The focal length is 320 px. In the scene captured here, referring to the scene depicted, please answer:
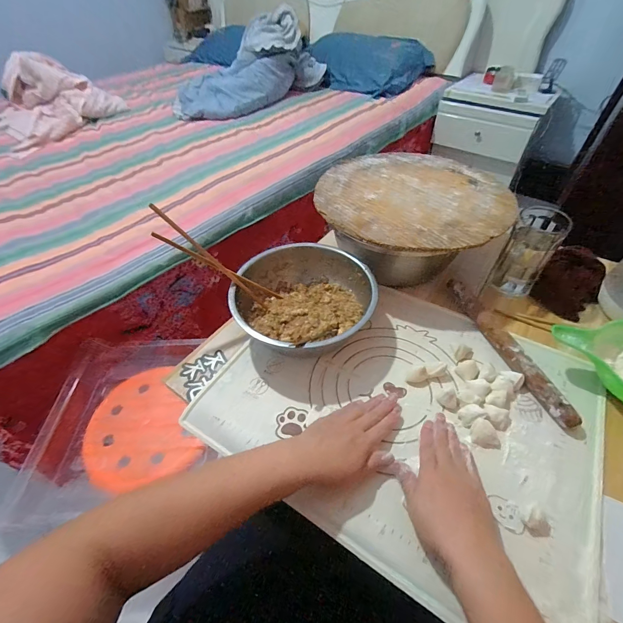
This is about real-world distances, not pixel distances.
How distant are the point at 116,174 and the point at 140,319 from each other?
53.7cm

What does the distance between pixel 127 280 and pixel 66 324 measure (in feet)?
0.50

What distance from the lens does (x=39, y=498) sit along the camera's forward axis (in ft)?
1.91

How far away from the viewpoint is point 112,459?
637mm

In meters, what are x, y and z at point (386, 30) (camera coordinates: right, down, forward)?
(0.408, -1.518, 1.741)

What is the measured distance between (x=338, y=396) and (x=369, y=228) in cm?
27.5

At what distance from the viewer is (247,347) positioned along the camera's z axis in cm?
53.6

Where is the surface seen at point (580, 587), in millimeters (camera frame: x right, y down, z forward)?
(269, 276, 322)

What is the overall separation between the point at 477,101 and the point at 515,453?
1.70 metres

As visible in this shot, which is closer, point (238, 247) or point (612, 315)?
point (612, 315)

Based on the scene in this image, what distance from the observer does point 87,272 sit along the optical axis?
0.76 m

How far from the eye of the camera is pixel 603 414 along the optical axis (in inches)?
17.34

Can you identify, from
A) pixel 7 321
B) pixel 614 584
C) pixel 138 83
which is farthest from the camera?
pixel 138 83

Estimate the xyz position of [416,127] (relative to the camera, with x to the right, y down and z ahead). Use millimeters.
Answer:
(500, -876, 1538)

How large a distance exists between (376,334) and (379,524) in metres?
0.28

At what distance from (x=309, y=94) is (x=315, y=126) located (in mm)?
440

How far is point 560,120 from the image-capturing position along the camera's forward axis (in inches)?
62.62

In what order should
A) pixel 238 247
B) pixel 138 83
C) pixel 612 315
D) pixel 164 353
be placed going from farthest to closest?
1. pixel 138 83
2. pixel 238 247
3. pixel 164 353
4. pixel 612 315

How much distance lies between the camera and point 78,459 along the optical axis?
641 millimetres

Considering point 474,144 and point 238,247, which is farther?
point 474,144

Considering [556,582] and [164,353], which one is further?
[164,353]

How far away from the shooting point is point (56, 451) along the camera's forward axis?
62.9 centimetres

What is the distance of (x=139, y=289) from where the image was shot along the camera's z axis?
787 millimetres
